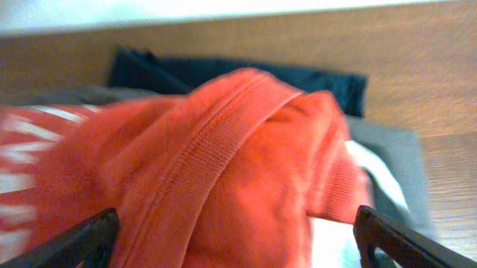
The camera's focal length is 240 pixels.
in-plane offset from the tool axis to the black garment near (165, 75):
left: 7 centimetres, then up: 2 centimetres
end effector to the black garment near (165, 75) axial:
16 centimetres
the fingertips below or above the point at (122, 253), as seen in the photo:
above
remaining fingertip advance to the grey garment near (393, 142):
10 centimetres
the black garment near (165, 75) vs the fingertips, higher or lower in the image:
higher
